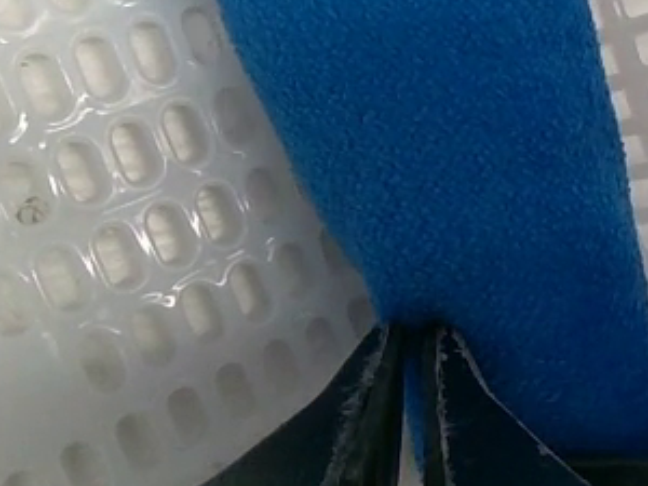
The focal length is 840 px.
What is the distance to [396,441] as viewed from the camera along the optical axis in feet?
0.305

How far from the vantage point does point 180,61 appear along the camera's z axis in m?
0.155

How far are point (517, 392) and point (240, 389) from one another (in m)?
0.054

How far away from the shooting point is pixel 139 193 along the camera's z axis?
0.505ft

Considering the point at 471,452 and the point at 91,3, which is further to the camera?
the point at 91,3

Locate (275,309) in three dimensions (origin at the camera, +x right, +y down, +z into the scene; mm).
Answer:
(-9, 12, 164)

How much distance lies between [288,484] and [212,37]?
0.097 metres

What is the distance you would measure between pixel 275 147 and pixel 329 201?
1.15 inches

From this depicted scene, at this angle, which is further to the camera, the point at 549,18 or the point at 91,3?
the point at 91,3

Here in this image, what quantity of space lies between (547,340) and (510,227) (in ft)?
0.063

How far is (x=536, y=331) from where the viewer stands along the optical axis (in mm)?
133

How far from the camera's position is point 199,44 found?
0.156 metres

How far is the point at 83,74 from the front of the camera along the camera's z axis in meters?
0.149

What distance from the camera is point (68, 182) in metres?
0.150

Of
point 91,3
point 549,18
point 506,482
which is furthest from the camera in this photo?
point 91,3

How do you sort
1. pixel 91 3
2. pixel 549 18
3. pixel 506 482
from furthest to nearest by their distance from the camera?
pixel 91 3
pixel 549 18
pixel 506 482

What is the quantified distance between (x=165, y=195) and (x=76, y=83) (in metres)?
0.024

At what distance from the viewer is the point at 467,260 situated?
0.133m

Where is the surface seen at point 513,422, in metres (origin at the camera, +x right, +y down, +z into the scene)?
(0.022, 0.021, 0.096)

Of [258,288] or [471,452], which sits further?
[258,288]

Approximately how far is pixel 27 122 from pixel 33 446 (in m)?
0.053

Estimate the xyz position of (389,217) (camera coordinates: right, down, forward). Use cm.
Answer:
(1.1, -0.4, 13.4)

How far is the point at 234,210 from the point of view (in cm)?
16.0
